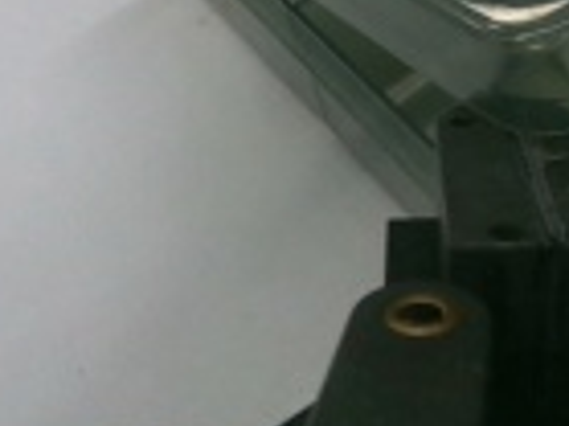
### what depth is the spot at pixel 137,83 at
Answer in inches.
Roughly 7.9 inches.

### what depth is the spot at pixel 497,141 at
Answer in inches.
Roughly 3.7 inches.

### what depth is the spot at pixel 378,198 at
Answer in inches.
Roughly 6.9 inches.

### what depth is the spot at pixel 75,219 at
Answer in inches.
Roughly 7.4 inches.

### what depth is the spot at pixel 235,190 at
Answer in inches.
Roughly 7.2 inches.

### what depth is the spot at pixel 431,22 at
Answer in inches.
Roughly 3.6 inches.

